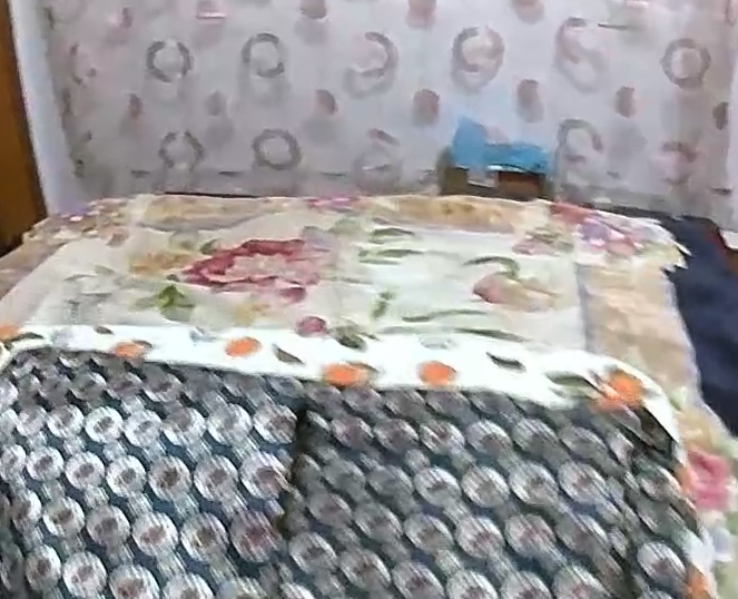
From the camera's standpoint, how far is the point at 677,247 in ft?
4.044

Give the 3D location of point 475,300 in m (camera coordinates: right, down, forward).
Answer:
(0.159, -0.002, 1.028)

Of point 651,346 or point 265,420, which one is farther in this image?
point 651,346

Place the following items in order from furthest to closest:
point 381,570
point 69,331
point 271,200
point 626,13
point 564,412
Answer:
point 626,13, point 271,200, point 69,331, point 564,412, point 381,570

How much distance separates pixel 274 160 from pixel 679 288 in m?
1.381

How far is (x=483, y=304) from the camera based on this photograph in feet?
3.341

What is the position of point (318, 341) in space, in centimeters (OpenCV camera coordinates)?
(-2.7, 2.3, 37.6)

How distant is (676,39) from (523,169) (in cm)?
61.6

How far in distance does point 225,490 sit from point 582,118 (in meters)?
1.872

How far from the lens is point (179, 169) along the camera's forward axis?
2.167 meters

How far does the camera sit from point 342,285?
3.557ft

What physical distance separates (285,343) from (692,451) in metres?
0.522

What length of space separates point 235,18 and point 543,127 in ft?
3.138

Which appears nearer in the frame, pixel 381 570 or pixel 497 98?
pixel 381 570

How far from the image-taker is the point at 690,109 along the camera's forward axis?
5.930 ft

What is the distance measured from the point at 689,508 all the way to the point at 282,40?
1.956 meters

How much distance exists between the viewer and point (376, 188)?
6.927 ft

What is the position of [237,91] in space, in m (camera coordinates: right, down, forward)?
(-0.392, -0.656, 2.042)

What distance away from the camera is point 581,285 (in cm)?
107.4

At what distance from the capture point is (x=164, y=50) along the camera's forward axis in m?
2.007

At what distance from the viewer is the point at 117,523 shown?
257mm

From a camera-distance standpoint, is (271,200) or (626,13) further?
(626,13)

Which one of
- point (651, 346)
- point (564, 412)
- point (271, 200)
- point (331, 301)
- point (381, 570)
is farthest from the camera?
point (271, 200)
